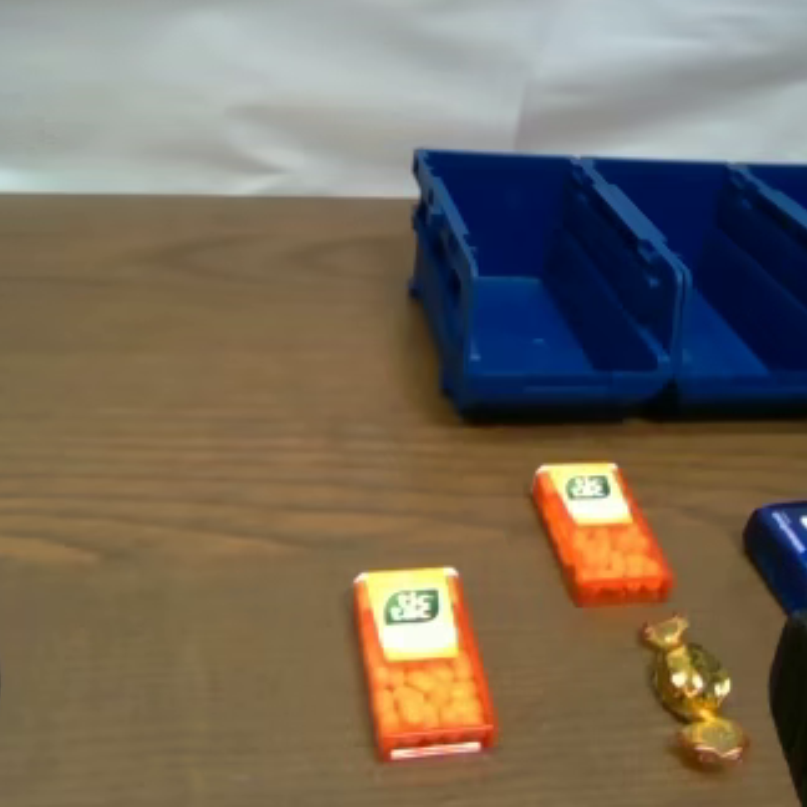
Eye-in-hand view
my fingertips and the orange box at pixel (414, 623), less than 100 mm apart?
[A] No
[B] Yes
A

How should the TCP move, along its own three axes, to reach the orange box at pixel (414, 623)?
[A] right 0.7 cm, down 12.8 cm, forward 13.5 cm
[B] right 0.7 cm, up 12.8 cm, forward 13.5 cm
A

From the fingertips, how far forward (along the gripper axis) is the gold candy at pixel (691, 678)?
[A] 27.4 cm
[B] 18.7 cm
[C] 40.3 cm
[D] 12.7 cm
D

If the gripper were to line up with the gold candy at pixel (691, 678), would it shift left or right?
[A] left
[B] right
B

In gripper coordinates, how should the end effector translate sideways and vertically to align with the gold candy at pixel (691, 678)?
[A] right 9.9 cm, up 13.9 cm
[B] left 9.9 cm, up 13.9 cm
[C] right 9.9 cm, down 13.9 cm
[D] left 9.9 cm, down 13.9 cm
C

